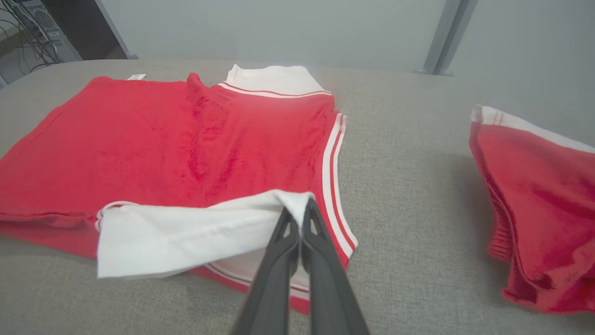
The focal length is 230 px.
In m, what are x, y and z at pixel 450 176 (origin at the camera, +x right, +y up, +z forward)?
(0.155, 0.010, 0.228)

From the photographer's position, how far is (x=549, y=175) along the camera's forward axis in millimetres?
174

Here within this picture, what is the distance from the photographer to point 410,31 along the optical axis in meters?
0.553

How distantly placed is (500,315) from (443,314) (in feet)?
0.142

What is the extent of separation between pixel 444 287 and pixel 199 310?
188mm

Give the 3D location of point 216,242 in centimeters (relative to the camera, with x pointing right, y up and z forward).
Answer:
(-4.1, -2.9, 11.7)

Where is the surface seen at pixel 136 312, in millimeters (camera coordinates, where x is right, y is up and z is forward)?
(-125, -99, 176)

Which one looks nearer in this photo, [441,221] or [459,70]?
[441,221]

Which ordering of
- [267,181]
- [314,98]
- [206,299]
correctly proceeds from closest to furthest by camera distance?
[206,299] → [267,181] → [314,98]

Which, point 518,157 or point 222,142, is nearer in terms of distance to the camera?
point 518,157

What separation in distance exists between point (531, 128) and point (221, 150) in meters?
0.287

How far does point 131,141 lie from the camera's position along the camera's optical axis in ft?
0.899

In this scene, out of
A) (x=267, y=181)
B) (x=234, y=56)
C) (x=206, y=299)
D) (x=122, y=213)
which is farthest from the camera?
(x=234, y=56)

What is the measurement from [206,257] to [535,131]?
0.266 metres

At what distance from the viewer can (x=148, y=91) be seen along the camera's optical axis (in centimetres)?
34.3

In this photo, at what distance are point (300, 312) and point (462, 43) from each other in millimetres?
710

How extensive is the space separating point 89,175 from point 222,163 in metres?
0.152

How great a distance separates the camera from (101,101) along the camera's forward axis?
0.339 metres

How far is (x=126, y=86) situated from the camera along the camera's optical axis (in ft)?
1.175

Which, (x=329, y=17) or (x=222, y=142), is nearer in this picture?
(x=222, y=142)

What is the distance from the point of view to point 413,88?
1.070 ft

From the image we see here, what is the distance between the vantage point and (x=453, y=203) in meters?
0.211

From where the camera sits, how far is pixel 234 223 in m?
0.116
